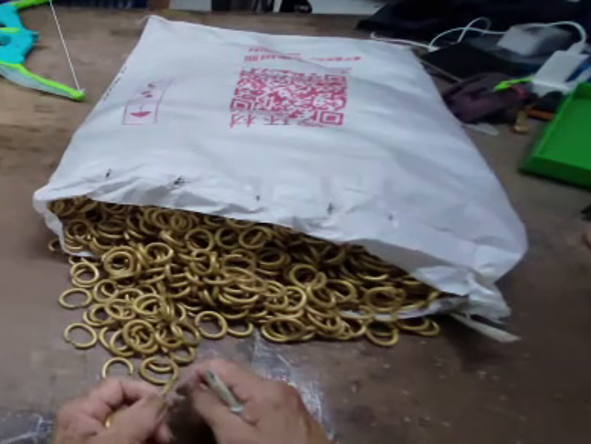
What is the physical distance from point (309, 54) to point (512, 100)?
32.1 cm

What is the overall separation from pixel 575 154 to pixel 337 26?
615 mm

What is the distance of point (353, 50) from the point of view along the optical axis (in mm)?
1022

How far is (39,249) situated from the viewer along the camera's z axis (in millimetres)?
438

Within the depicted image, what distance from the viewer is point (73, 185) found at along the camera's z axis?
15.85 inches

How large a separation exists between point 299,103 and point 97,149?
1.045ft

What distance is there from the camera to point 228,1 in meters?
1.177

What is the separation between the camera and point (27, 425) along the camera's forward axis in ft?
1.007

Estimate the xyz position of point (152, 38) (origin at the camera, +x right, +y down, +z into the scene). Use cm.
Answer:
(-24.1, -45.0, 85.2)

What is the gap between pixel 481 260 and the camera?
541 mm

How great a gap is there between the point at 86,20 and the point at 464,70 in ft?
2.403

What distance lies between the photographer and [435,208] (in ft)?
1.758

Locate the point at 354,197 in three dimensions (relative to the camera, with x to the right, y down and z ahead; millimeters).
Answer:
(45, -29, 486)

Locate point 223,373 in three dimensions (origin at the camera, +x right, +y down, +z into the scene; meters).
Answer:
(-0.045, 0.135, 0.332)

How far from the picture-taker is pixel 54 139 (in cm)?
59.9

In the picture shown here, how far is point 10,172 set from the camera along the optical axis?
0.515 metres

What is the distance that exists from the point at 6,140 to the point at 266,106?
35.5 cm

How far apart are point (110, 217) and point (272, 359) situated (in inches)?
8.80
